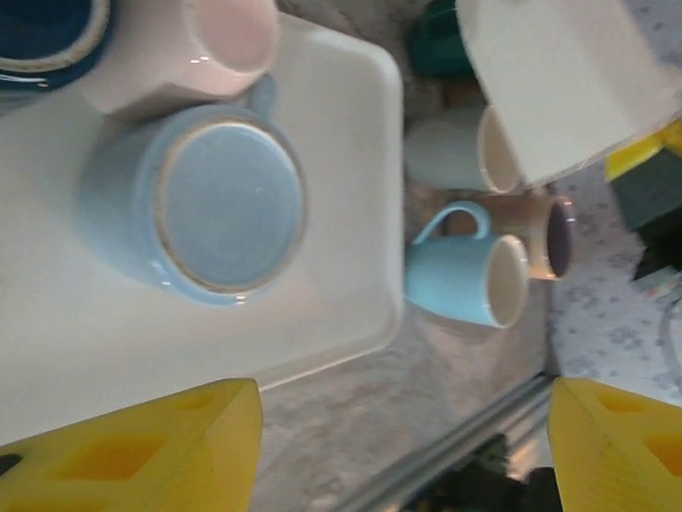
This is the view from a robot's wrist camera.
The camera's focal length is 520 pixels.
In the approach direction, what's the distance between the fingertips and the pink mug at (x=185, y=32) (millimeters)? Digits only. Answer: 168
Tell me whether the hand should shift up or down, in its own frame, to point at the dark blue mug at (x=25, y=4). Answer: up
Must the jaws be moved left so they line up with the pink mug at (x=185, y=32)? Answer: yep
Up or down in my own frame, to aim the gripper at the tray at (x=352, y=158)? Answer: down
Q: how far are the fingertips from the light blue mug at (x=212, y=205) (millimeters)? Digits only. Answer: 190
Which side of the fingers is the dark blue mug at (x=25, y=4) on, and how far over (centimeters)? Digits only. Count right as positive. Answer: -14.1
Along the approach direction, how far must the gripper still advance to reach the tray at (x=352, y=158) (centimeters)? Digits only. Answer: 36.0
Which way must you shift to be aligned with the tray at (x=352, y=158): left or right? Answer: left
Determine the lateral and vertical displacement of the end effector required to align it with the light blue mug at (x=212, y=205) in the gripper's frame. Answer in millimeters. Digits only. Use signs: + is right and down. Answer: (-94, 35)
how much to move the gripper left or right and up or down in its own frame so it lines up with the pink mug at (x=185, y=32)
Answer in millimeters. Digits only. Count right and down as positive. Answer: (-96, -45)
